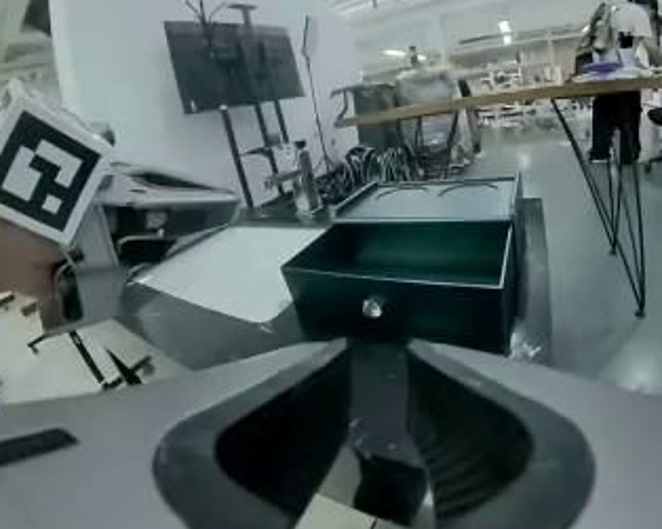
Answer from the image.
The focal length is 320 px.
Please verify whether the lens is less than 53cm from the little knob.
yes

